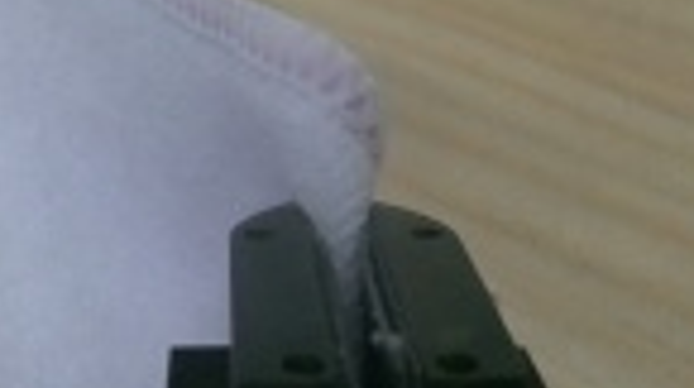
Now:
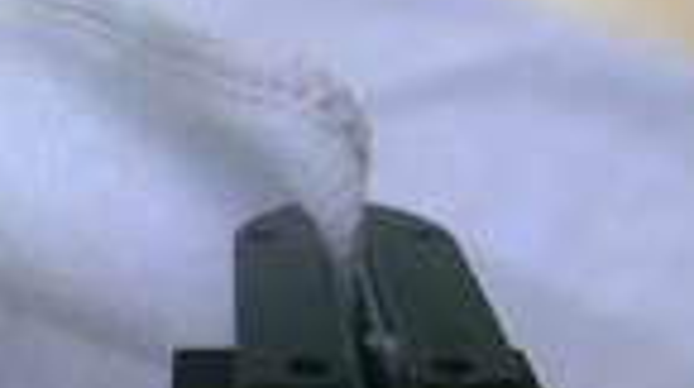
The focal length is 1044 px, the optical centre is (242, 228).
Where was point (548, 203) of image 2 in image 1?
out of view
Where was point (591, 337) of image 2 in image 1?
out of view
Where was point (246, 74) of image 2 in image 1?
moved
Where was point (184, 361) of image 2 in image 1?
on the gripper
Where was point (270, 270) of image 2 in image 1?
on the gripper
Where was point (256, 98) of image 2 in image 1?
moved
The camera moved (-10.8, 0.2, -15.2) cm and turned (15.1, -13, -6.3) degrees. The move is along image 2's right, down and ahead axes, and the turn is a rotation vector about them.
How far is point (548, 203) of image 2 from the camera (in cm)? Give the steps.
Match in image 1: out of view, so can't triangulate
Depth by eye ≈ 32.5 cm
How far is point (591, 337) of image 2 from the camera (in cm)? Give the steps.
Match in image 1: out of view, so can't triangulate
Depth by eye ≈ 28.6 cm
